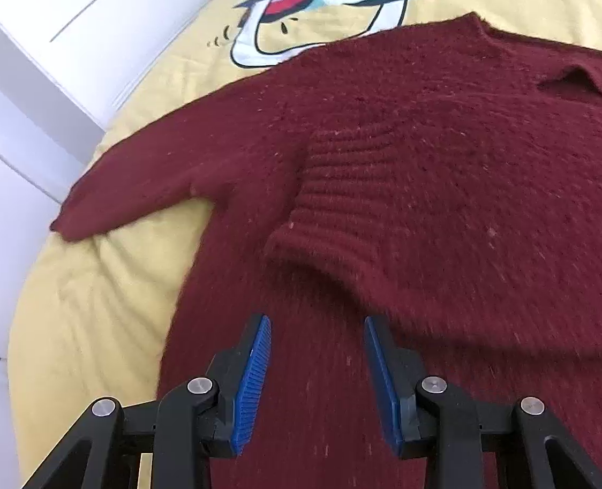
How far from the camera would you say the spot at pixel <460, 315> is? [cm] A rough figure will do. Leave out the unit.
14
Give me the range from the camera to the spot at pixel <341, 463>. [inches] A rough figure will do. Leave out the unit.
5
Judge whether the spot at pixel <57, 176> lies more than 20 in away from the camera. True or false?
True.
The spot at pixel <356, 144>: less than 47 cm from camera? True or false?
True.
